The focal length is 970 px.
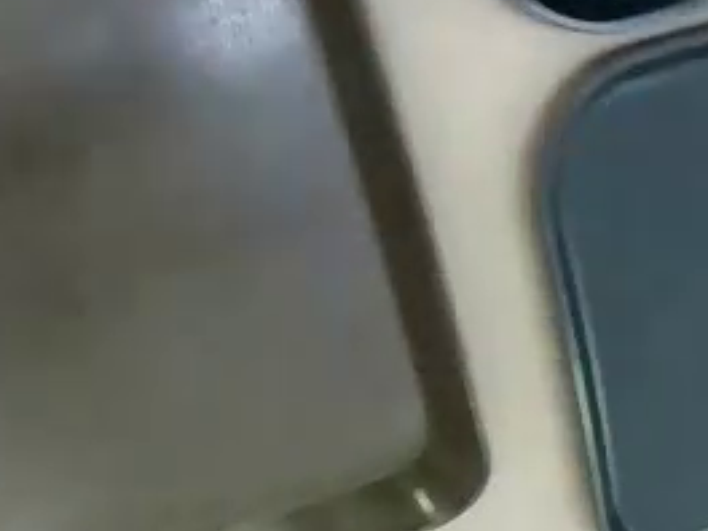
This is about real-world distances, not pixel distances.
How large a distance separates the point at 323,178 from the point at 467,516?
17.3cm

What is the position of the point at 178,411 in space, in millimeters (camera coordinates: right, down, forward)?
(-71, 59, 388)

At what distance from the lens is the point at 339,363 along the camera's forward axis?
396 mm

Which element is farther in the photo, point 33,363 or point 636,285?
point 636,285

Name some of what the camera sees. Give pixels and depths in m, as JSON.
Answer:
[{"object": "brown tray", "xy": [175, 210], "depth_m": 0.363}]

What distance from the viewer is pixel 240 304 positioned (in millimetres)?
379

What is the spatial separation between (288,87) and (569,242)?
0.135 metres

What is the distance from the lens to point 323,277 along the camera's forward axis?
0.383 m

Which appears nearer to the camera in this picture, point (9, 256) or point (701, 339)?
point (9, 256)

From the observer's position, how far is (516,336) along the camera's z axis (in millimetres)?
413

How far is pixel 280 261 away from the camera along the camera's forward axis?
377 millimetres

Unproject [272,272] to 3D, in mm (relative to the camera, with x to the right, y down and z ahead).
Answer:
(-32, 2, 378)

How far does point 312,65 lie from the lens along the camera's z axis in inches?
14.06

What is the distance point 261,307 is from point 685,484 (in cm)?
23.3

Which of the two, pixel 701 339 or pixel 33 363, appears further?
pixel 701 339

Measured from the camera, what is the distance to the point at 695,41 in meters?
0.382

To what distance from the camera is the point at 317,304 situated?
38.6 centimetres

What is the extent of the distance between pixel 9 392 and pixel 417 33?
213mm
